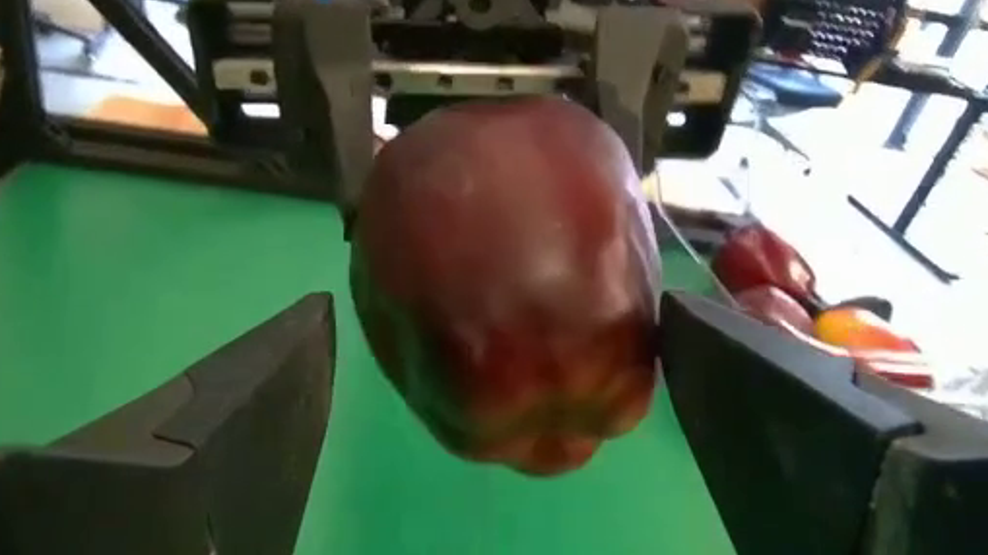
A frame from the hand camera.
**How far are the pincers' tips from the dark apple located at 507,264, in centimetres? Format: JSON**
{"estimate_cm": 1.0}

